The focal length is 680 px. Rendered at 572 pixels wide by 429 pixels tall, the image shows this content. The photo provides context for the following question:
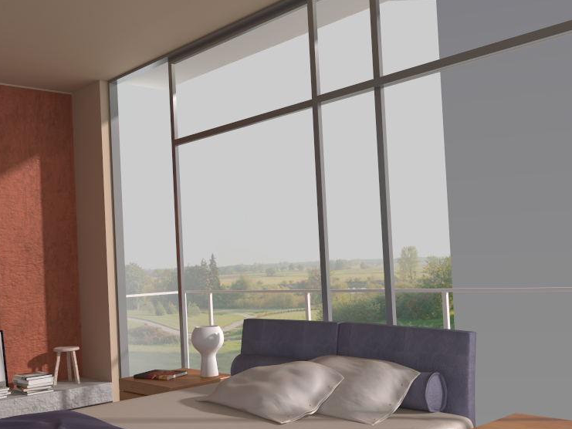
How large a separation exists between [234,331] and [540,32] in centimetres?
2048

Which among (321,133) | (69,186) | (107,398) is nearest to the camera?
(321,133)

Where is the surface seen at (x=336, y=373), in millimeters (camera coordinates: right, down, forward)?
(252, 800, 3417)

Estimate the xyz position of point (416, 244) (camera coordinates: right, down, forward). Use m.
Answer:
(4.51, 1.04, 23.92)

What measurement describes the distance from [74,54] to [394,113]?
63.6 feet

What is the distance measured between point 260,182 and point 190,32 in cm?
1825

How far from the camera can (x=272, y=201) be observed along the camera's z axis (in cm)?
2363

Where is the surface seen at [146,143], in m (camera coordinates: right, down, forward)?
(-4.80, -2.45, 23.44)

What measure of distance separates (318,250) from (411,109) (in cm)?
590

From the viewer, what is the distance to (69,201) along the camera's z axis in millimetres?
6833

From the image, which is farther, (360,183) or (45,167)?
(360,183)

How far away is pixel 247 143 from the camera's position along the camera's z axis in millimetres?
23713

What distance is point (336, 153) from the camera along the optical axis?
2394cm

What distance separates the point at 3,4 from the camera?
463cm

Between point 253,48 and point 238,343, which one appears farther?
point 238,343

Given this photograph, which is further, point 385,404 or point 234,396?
point 234,396

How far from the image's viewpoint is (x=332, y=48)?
953 inches

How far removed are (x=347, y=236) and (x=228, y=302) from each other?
471cm

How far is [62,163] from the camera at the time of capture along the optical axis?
22.4 ft

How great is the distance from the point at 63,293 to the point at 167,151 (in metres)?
17.1

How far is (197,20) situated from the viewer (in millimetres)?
5161

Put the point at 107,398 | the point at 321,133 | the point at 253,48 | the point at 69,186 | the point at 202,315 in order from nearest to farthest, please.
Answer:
the point at 321,133 → the point at 253,48 → the point at 107,398 → the point at 69,186 → the point at 202,315

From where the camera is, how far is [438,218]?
2405cm
